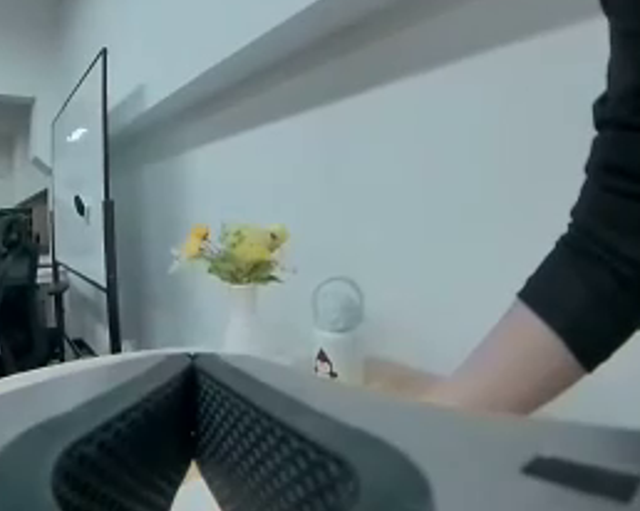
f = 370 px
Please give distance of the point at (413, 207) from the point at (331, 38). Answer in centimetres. approx. 43.1 centimetres
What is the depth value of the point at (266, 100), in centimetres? approx. 99.4 centimetres
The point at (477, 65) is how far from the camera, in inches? approx. 25.4 inches
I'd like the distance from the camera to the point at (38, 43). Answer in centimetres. approx. 205.8 centimetres
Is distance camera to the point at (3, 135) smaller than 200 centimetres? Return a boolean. false
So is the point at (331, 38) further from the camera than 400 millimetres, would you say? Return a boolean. true
